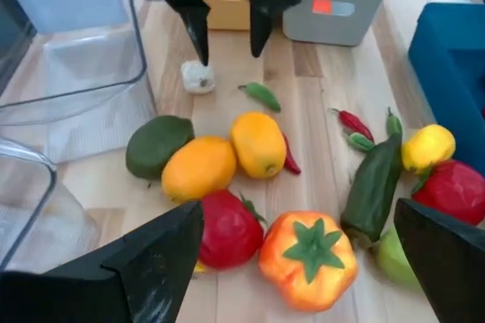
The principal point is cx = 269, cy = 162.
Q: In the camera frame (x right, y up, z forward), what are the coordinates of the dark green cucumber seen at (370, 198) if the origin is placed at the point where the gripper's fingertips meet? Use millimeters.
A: 82, -15, 171
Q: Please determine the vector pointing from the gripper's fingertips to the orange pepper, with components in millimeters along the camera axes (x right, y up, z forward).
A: 15, -55, 108
